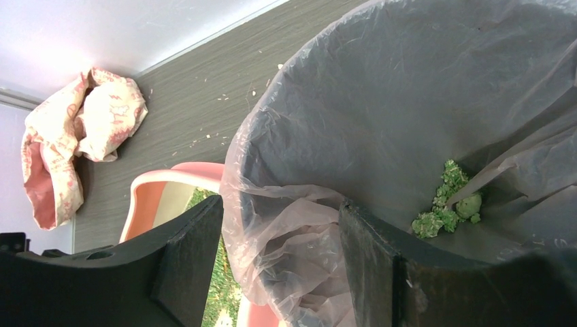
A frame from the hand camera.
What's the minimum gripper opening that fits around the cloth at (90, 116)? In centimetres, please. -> 16.9 cm or so.
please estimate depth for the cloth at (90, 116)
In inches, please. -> I'd estimate 24.7 in.
